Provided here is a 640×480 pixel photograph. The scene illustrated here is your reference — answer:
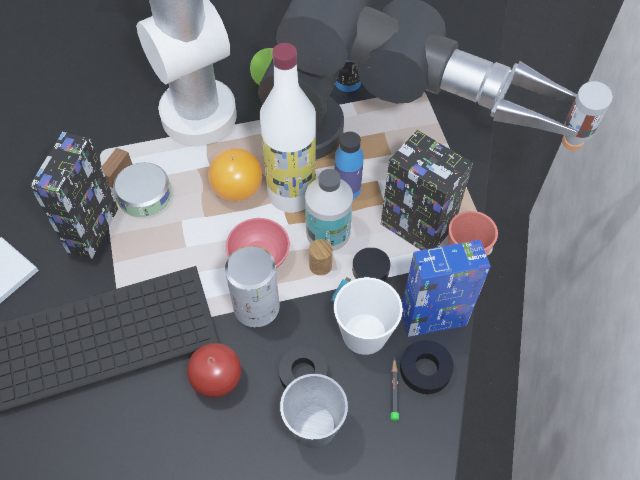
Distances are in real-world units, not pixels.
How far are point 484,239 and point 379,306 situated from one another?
7.13 inches

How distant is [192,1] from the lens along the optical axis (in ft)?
3.320

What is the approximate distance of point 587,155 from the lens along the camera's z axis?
1525 millimetres

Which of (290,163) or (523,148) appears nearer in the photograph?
(290,163)

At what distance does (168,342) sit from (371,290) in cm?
28.8

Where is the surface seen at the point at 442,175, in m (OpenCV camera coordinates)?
(0.163, -0.086, 0.991)

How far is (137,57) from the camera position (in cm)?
132.8

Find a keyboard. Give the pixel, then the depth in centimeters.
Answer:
(102, 338), 102.5 centimeters

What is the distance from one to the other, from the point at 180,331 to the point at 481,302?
3.612ft

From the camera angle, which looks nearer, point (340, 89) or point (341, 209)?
point (341, 209)

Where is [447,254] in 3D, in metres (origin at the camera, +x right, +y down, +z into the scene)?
(0.157, 0.018, 0.917)

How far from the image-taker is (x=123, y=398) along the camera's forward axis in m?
0.999

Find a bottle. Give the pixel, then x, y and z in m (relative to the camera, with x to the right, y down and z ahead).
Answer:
[329,209], at (0.013, -0.042, 1.032)

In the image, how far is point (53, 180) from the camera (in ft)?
3.191

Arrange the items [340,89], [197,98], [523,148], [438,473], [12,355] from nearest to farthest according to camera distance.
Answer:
1. [438,473]
2. [12,355]
3. [197,98]
4. [340,89]
5. [523,148]

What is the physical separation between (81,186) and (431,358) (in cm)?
53.5

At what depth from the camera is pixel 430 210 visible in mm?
1026

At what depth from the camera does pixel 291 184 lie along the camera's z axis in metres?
1.092

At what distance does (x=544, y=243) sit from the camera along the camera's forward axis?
181.0cm
